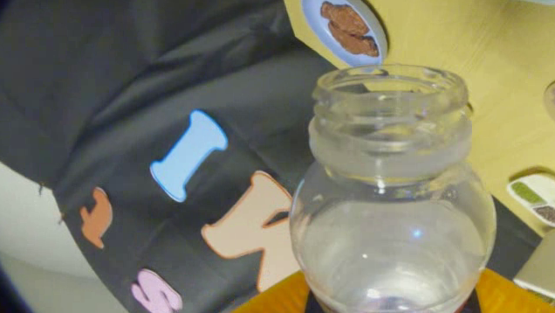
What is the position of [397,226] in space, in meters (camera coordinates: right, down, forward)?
(0.031, 0.022, 0.069)

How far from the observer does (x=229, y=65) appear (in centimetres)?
87.3

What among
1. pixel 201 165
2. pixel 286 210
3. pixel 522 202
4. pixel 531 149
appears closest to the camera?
pixel 531 149

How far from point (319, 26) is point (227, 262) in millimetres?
736

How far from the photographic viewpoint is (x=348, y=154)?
68mm

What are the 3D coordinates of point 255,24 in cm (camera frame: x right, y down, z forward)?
(-11.1, -47.5, 85.1)

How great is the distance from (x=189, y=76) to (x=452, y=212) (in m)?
0.98

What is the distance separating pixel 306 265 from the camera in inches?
3.45

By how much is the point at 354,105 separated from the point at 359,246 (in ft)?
0.14

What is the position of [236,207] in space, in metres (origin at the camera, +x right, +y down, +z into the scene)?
(-0.126, 0.161, 0.805)

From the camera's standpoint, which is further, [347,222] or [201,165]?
[201,165]

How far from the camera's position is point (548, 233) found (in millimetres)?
337

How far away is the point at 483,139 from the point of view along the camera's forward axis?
380mm

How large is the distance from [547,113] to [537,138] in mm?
65

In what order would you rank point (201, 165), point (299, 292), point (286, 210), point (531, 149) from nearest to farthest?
point (299, 292), point (531, 149), point (286, 210), point (201, 165)

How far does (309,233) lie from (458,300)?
55 mm

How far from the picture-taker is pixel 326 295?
8.3 cm

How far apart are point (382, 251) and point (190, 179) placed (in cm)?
86.1

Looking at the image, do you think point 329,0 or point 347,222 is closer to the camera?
point 347,222

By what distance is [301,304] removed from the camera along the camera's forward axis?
10.3 centimetres

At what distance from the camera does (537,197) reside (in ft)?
1.01

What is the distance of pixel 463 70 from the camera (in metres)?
0.30
